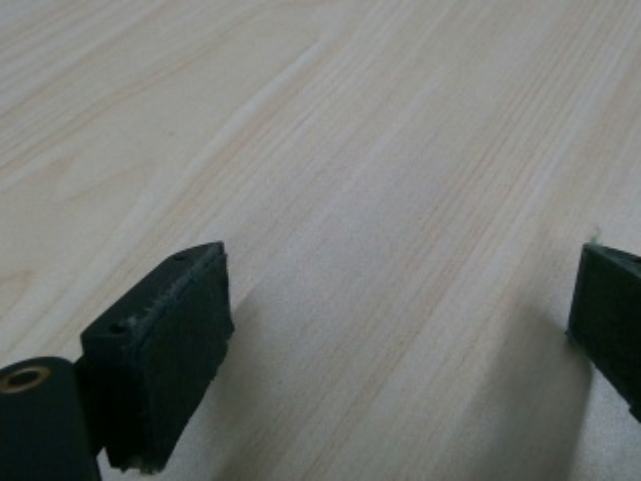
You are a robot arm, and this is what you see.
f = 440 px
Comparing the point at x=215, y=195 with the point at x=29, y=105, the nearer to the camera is the point at x=215, y=195.
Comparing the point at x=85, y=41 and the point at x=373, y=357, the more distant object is the point at x=85, y=41.
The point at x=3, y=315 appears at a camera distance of one hundred twelve millimetres.
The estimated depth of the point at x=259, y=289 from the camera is one hundred nine millimetres.
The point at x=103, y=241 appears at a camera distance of one hundred nineteen millimetres.
